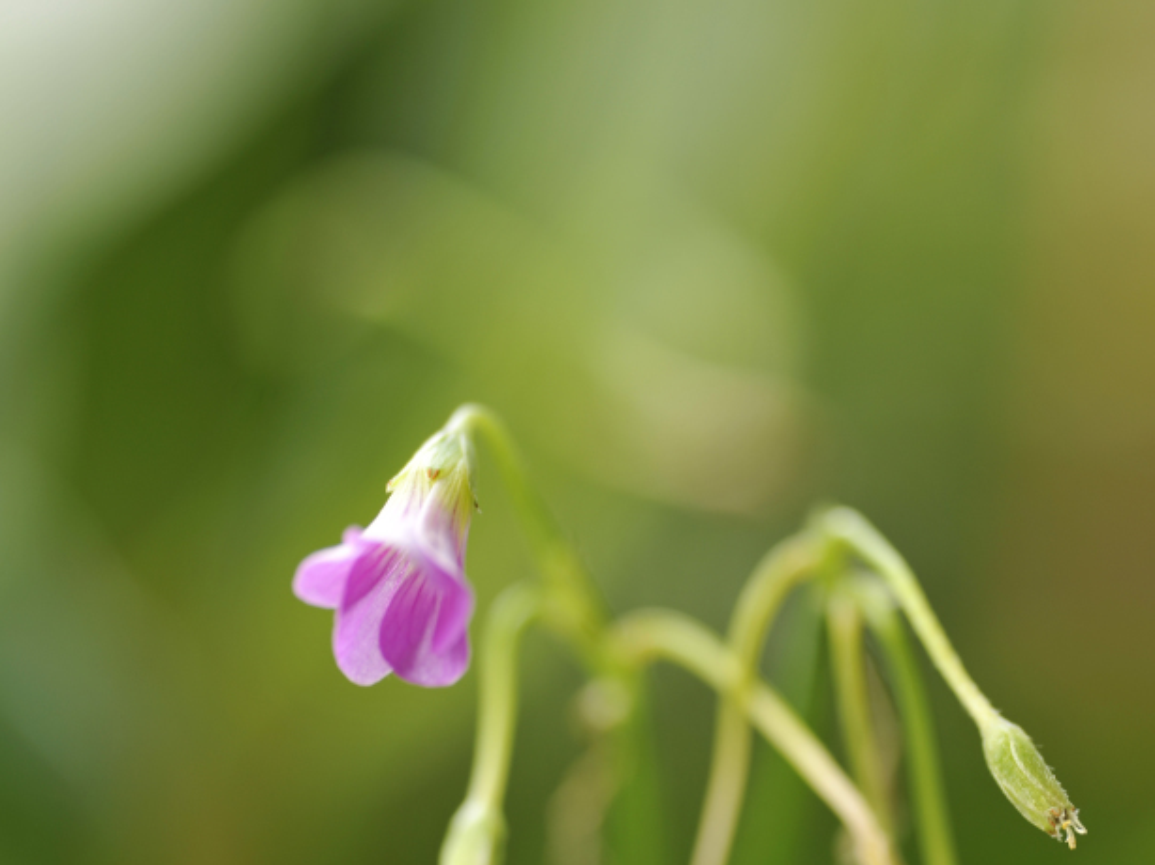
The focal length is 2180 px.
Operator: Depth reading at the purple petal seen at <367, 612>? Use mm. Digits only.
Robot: 106
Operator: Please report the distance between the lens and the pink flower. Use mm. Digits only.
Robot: 106
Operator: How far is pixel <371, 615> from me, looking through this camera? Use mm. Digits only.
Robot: 106
